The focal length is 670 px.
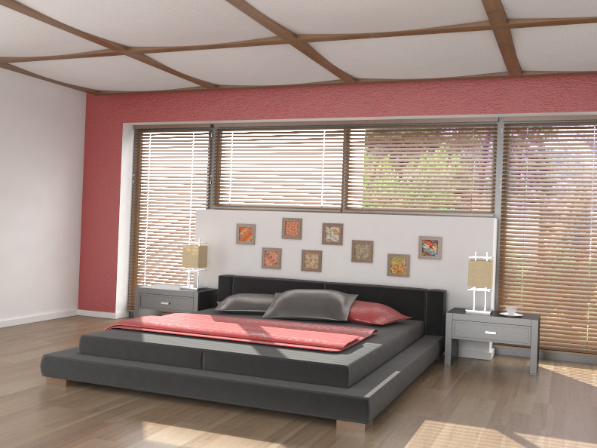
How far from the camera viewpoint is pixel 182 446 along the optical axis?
10.6ft

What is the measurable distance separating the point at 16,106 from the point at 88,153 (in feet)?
3.43

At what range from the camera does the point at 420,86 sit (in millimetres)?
5990

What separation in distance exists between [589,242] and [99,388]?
4059mm

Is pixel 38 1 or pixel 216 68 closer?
pixel 38 1

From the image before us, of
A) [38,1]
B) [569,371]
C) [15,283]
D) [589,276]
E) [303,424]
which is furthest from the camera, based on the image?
[15,283]

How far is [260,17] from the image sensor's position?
13.7ft

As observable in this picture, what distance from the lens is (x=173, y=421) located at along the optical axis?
3.60m

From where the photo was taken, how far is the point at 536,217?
5.77 metres

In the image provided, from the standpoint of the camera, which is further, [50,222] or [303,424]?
[50,222]

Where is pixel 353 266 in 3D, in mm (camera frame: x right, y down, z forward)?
(500, 389, 6100)

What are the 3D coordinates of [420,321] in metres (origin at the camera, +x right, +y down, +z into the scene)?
(1.03, 0.82, 5.59)

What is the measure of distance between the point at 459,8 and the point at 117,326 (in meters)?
3.06

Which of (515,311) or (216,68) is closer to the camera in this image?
(216,68)

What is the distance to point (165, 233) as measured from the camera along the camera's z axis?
7.17 m

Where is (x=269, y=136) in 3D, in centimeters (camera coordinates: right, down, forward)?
(-29, -89, 674)

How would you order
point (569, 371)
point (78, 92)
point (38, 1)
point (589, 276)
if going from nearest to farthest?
1. point (38, 1)
2. point (569, 371)
3. point (589, 276)
4. point (78, 92)

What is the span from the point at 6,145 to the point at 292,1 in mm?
3813

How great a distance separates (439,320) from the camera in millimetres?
5615

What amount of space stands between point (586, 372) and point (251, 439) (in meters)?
3.16

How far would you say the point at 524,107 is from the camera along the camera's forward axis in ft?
18.6

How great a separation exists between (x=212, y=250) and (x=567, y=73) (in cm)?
361

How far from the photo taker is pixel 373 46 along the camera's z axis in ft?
15.3
